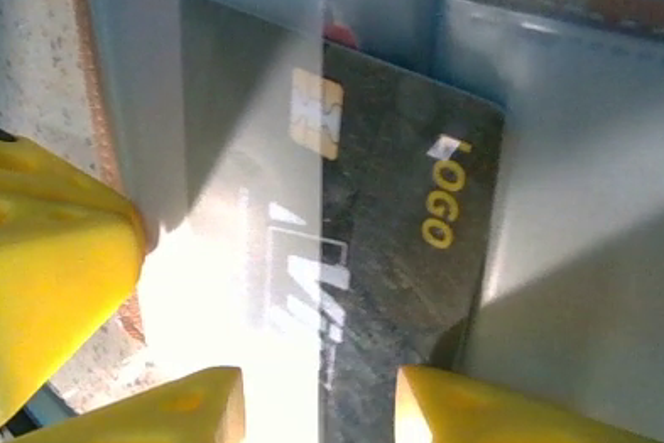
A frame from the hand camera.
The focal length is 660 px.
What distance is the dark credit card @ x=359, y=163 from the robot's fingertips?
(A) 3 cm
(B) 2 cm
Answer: A
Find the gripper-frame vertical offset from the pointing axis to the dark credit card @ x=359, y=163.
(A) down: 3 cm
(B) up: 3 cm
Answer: B
